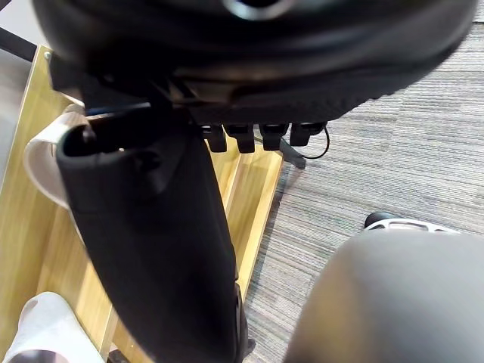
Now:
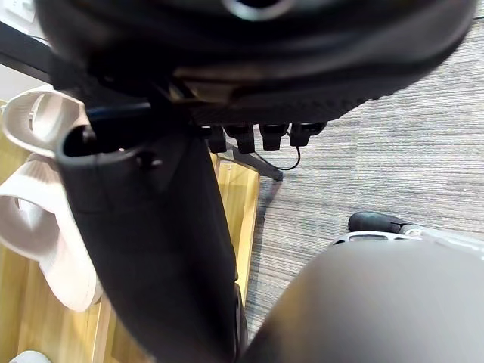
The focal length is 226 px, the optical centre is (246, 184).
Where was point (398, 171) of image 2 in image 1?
[427, 176]
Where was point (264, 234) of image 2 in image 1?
[277, 219]
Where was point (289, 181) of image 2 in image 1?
[311, 171]
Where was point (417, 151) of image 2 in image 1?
[451, 159]
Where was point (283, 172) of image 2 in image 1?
[307, 161]
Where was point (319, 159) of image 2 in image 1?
[346, 152]
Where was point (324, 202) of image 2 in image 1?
[343, 196]
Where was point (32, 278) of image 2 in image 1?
[58, 224]
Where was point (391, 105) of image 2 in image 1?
[433, 106]
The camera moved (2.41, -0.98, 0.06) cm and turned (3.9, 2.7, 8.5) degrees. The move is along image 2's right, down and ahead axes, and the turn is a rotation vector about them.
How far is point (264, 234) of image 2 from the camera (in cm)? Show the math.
Match in image 1: (277, 219)
Lens distortion: small
With the camera's turn undone = (277, 219) rotated by (-3.9, -2.7, -8.5) degrees = (273, 230)
Disparity in x = 273 − 264 = 9 px, too small to triangulate
Estimated depth ≈ 65.7 cm
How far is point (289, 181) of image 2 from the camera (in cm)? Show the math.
Match in image 1: (311, 171)
Lens distortion: small
With the camera's turn undone = (311, 171) rotated by (-3.9, -2.7, -8.5) degrees = (298, 178)
Disparity in x = 298 − 289 = 9 px, too small to triangulate
Estimated depth ≈ 64.1 cm
